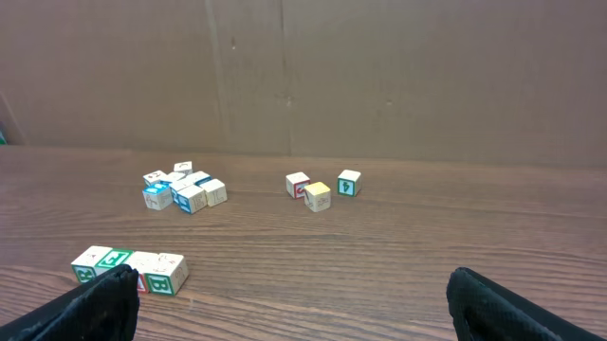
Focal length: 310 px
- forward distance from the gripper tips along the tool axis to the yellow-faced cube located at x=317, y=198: 0.318 metres
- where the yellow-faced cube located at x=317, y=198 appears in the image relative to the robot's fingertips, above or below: Above
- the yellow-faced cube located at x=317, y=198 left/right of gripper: Right
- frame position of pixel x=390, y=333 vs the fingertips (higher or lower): Lower
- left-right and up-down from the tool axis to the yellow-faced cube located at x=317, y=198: Right by 0.022 metres, then down by 0.153 metres
